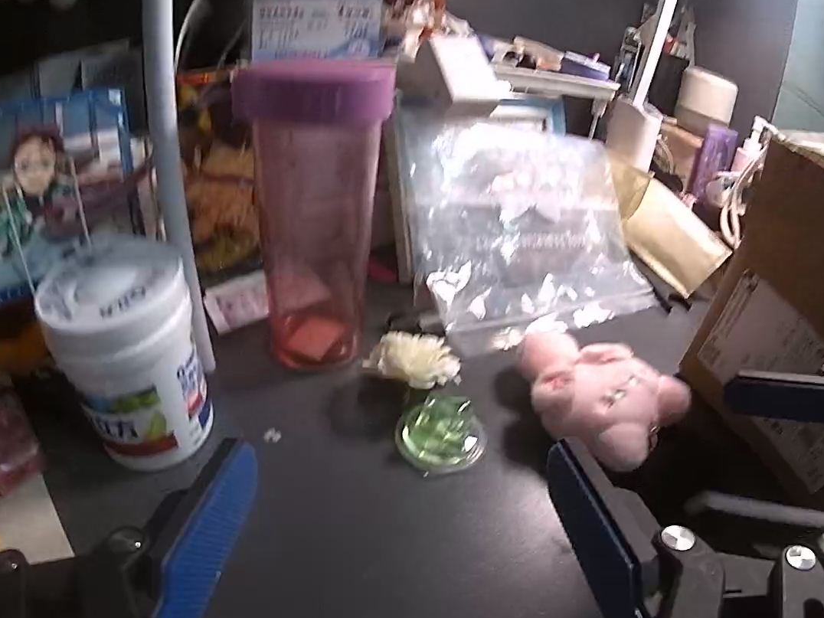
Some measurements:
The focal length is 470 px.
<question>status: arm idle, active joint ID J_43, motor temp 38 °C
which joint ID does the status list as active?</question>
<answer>J_43</answer>
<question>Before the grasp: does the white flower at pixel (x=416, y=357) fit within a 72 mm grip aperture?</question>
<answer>Yes.</answer>
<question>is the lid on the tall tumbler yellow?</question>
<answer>No, it's purple</answer>
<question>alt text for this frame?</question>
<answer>Gripper facing small items on a cluttered desk</answer>
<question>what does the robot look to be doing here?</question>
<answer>The open gripper seems to be approaching small items on the desk, maybe to pick one up, but the target isn't clear.</answer>
